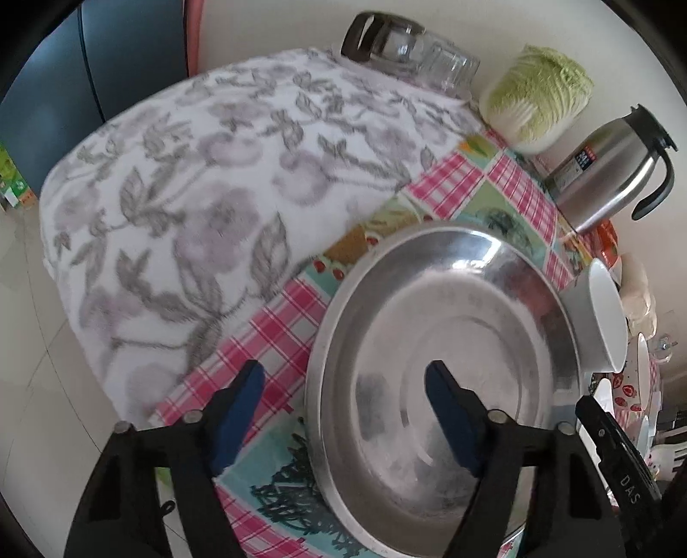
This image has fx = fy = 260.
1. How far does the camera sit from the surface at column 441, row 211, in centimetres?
About 21.1 centimetres.
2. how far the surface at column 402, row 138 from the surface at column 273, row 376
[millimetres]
Close to 258 millimetres.
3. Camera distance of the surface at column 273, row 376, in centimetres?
Roughly 13.4 centimetres from the viewpoint.
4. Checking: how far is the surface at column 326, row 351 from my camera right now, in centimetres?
That's 11.4 centimetres.
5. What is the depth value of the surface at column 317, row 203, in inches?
Maybe 7.2 inches.
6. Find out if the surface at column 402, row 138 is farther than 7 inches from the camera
Yes
